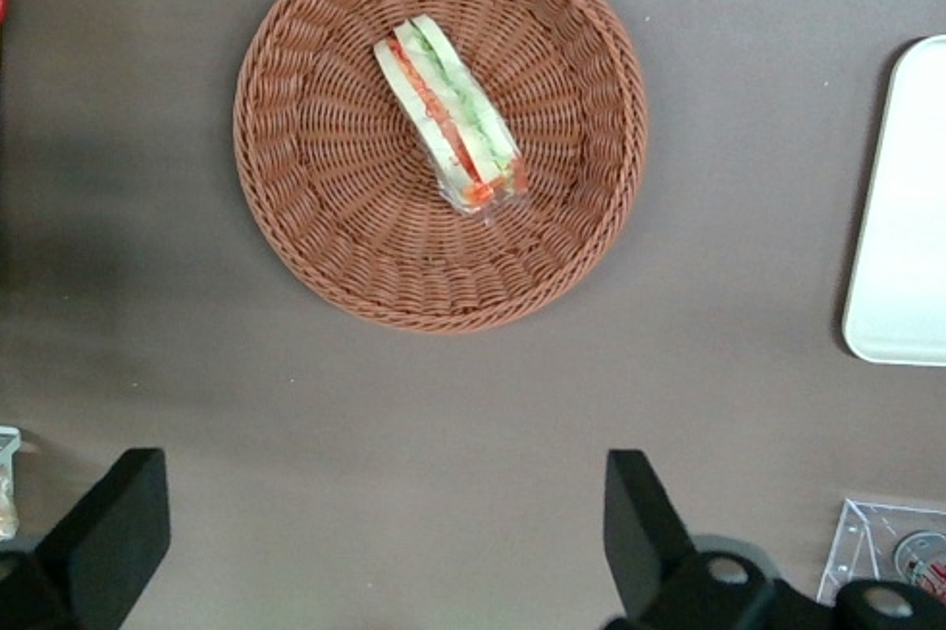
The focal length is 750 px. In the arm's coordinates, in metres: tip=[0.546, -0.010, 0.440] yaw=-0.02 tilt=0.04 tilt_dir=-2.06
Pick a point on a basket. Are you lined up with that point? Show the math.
Basket: pixel (328, 176)
Where the gripper would land: (439, 178)
Offset right in the picture ≈ -0.086 m
Offset up in the picture ≈ 0.002 m
Picture right, in the arm's axes = (cos(yaw), sin(yaw)) = (cos(-0.02), sin(-0.02)) = (1.000, -0.020)
Picture up, in the arm's axes = (-sin(yaw), cos(yaw)) = (0.020, 1.000)
Move = offset right · picture right + offset up · picture up = -0.086 · (1.000, -0.020) + 0.002 · (0.020, 1.000) = (-0.086, 0.004) m
Goal = tip + move = (0.546, -0.010) + (-0.086, 0.004) = (0.460, -0.006) m
Length of the move = √((-0.086)² + 0.004²) = 0.086 m
Lined up (within 0.02 m)? 0.086 ≥ 0.02, so no
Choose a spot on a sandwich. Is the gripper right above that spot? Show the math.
Sandwich: pixel (447, 112)
Where the gripper would land: (439, 178)
Offset right in the picture ≈ 0.009 m
Offset up in the picture ≈ 0.055 m
Picture right, in the arm's axes = (cos(yaw), sin(yaw)) = (cos(-0.02), sin(-0.02)) = (1.000, -0.020)
Picture up, in the arm's axes = (-sin(yaw), cos(yaw)) = (0.020, 1.000)
Move = offset right · picture right + offset up · picture up = 0.009 · (1.000, -0.020) + 0.055 · (0.020, 1.000) = (0.010, 0.055) m
Goal = tip + move = (0.546, -0.010) + (0.010, 0.055) = (0.556, 0.045) m
Length of the move = √(0.010² + 0.055²) = 0.056 m
Lined up (within 0.02 m)? 0.056 ≥ 0.02, so no
